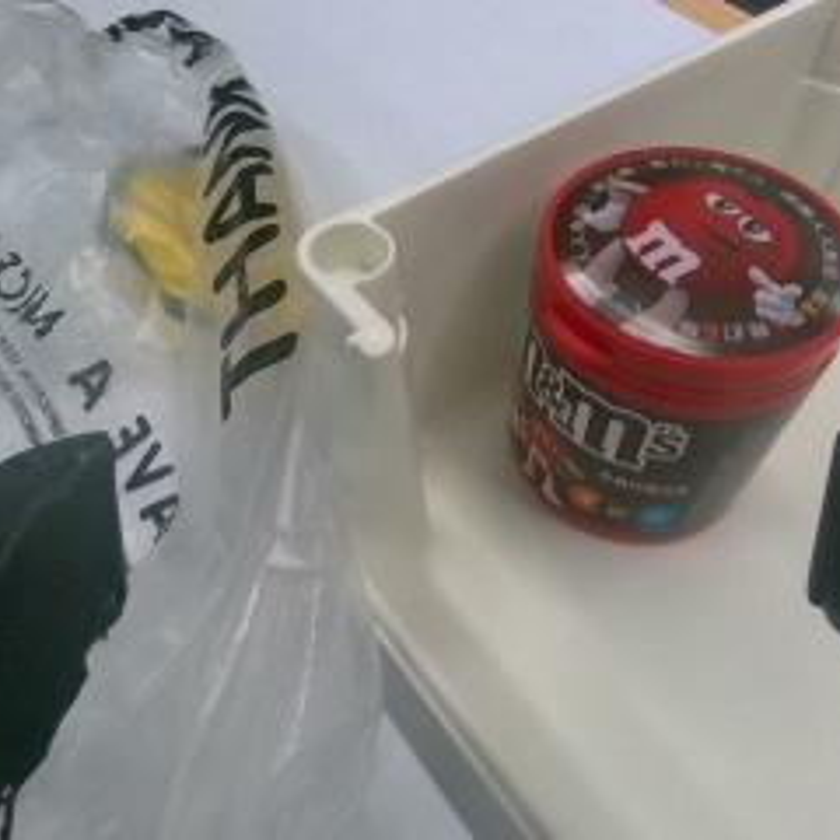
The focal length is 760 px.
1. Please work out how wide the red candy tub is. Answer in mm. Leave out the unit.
56
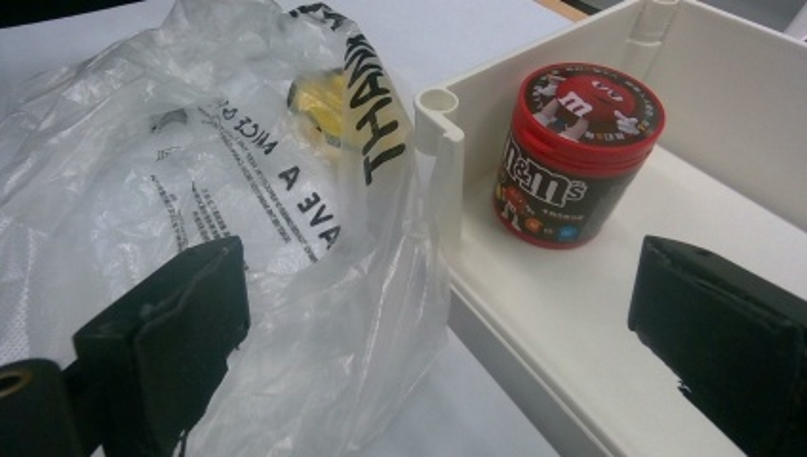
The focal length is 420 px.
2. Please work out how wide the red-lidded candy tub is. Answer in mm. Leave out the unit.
59
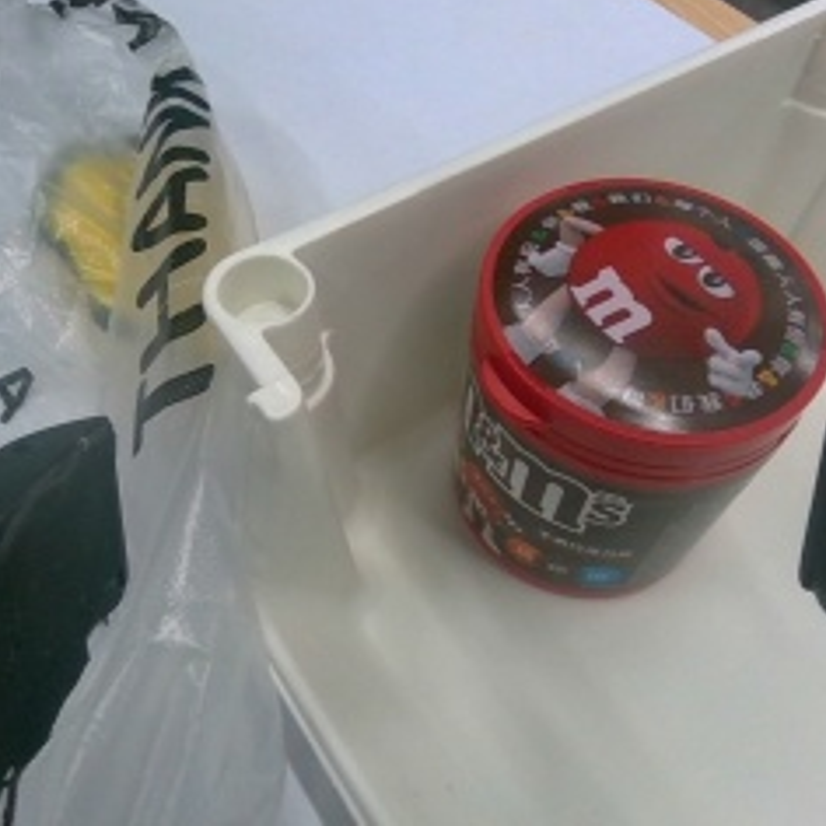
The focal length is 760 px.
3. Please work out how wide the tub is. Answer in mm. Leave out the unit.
55
